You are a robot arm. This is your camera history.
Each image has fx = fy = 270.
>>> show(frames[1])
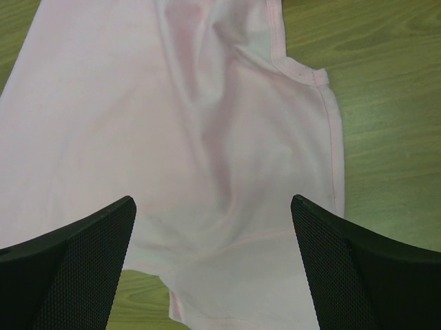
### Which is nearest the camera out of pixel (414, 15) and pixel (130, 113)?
pixel (414, 15)

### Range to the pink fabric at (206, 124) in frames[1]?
0.267 metres

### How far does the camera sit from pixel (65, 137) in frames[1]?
0.306 metres

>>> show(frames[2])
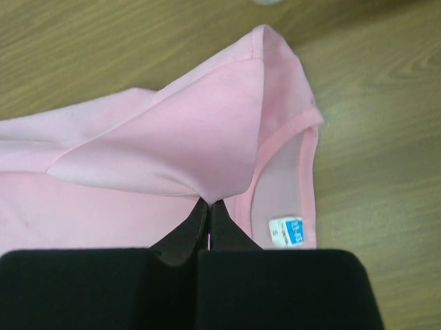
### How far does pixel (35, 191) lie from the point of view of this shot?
0.296 metres

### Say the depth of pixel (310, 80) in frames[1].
0.243 metres

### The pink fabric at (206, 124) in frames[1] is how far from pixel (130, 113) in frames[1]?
0.085 metres

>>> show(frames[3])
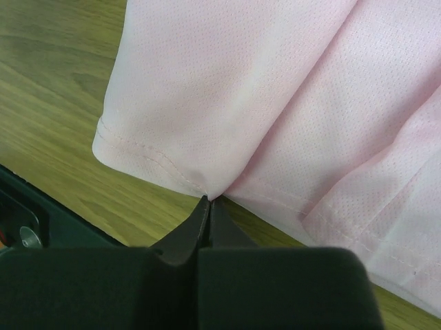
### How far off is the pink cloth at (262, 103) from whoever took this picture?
0.111 metres

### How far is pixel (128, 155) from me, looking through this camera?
0.142 metres

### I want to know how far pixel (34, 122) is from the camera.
0.202 metres

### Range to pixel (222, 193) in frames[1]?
0.266 metres

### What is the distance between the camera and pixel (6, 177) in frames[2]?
0.303 metres

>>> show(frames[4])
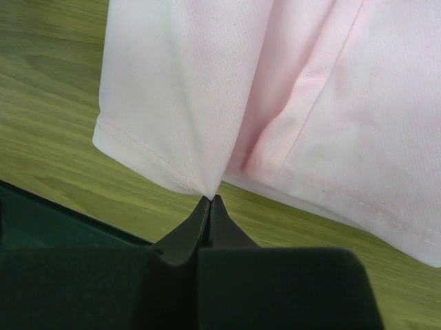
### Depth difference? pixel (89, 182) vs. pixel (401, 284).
0.040 metres

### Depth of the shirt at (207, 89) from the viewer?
0.131 metres

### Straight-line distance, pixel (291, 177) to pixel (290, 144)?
0.019 metres

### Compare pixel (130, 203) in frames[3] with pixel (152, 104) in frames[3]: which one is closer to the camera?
pixel (152, 104) in frames[3]

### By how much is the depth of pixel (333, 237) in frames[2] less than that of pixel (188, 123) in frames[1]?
0.038 metres

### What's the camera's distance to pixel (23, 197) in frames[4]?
0.236 metres

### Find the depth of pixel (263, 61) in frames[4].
0.145 metres

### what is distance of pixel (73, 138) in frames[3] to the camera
0.188 metres

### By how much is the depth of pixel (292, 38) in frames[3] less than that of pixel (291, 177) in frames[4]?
0.050 metres

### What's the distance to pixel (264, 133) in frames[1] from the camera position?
0.254 metres

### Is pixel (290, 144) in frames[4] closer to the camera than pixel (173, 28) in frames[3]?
no

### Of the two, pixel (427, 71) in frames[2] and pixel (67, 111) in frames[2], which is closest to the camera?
pixel (427, 71) in frames[2]

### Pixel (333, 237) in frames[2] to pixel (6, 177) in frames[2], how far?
0.350 metres

